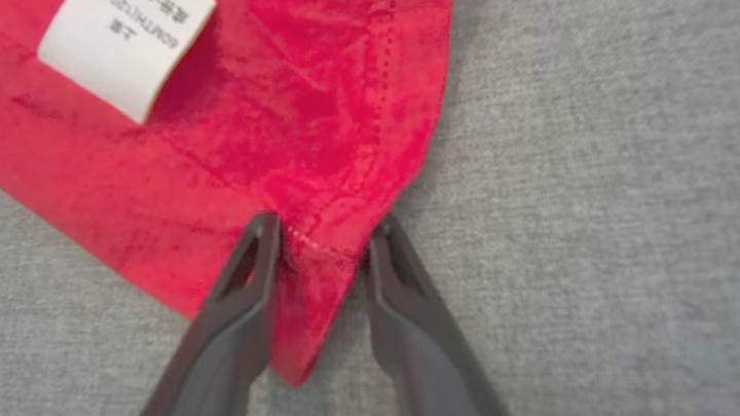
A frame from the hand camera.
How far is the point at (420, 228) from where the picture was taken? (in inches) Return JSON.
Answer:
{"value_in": 3.8}
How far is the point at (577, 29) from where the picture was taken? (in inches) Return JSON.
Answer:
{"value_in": 4.0}
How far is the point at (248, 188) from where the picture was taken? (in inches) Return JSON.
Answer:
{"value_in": 4.1}
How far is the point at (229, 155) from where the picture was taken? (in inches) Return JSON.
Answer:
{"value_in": 4.2}
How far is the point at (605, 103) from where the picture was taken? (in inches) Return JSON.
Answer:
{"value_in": 3.8}
